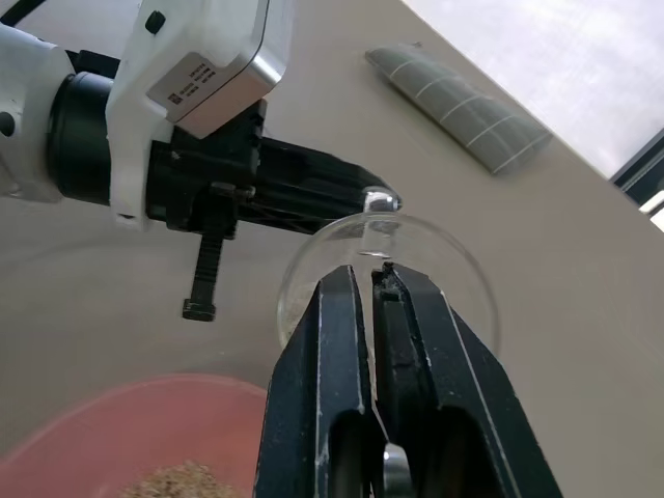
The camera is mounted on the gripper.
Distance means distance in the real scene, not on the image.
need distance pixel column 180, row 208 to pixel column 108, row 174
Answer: 1.2 inches
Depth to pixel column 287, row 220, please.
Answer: 7.4 inches
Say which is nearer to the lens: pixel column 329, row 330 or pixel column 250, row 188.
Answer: pixel column 329, row 330
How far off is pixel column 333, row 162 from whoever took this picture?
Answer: 7.1 inches
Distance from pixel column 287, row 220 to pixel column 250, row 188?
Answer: 1.1 inches
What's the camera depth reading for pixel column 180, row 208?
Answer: 6.4 inches
